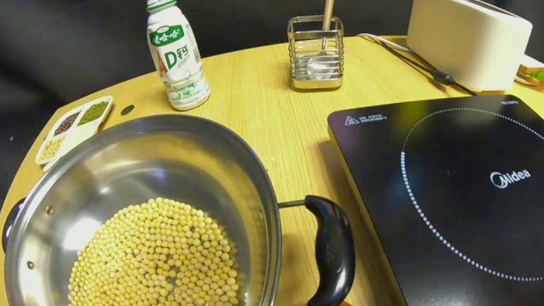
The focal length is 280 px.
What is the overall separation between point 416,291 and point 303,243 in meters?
0.109

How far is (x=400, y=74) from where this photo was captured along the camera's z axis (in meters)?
0.404

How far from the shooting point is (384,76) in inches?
15.93

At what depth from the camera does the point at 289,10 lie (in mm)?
592

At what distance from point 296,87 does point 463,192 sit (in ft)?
0.941

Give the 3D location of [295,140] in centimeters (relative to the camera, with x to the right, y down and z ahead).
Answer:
(2.7, -1.7, 31.7)

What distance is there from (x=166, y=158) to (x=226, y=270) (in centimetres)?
14.2

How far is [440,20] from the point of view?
34.1 centimetres

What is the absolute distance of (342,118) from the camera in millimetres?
246

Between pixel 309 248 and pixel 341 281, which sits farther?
pixel 309 248

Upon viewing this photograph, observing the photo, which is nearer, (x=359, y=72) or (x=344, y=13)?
(x=359, y=72)

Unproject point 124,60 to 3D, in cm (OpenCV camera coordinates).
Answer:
(-38.3, -27.0, 58.9)

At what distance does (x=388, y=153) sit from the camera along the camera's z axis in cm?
20.4

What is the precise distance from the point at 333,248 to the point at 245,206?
0.104 meters

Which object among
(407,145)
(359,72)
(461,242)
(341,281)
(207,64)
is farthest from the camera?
(207,64)

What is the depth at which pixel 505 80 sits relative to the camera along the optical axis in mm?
304

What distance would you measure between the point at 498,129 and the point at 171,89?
423mm

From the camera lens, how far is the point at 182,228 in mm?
234

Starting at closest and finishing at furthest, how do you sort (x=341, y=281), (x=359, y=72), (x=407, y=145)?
(x=341, y=281)
(x=407, y=145)
(x=359, y=72)

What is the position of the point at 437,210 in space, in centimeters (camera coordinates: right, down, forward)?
(11.2, 4.4, 15.7)

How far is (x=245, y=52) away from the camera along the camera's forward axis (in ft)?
1.822

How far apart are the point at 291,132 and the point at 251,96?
0.119 meters

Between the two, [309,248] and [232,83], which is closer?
[309,248]
